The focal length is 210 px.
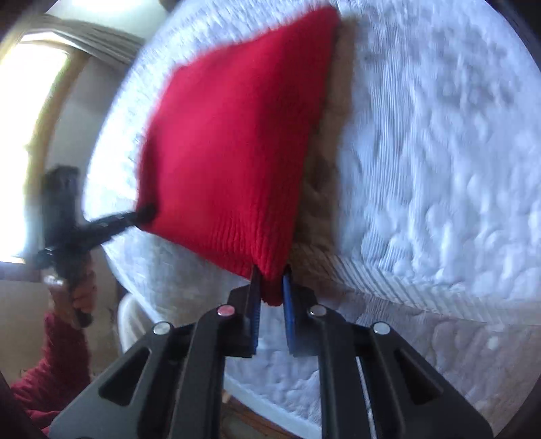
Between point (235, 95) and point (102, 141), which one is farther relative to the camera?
point (102, 141)

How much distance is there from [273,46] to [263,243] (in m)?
0.14

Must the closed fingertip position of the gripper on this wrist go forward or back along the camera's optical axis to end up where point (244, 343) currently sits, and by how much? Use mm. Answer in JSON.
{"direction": "back", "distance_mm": 64}

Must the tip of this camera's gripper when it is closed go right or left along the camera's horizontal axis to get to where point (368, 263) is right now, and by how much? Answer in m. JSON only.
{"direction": "right", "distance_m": 0.061}

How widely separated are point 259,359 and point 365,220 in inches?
5.96

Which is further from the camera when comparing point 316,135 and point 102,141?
point 102,141

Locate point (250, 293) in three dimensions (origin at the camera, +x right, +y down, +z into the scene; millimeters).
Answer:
(-9, 33, 92)

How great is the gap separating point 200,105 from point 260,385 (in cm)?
27.2

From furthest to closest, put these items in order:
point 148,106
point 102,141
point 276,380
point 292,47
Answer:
point 102,141 → point 148,106 → point 276,380 → point 292,47

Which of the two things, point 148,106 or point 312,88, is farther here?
point 148,106

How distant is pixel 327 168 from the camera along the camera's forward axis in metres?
0.13

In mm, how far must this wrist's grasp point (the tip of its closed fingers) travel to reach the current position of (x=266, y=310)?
49

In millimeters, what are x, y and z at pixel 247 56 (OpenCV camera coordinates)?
(-19, -140, 131)

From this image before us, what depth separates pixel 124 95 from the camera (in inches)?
21.15

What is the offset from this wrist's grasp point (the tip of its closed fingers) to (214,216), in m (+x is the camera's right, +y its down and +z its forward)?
(-0.040, -0.041, 0.013)

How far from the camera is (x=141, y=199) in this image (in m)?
0.18

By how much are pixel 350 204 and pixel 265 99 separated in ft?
0.28

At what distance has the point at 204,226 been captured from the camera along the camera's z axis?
14.8cm

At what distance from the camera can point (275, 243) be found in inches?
4.71

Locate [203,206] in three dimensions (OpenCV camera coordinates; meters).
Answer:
(-0.049, -0.012, 0.147)

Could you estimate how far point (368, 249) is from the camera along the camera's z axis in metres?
0.12

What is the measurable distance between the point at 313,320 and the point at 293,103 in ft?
0.41

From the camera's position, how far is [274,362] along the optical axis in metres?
0.15

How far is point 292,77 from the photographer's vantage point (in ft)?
0.38

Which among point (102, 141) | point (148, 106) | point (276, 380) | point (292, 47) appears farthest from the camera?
point (102, 141)

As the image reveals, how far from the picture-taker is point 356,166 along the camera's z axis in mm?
123
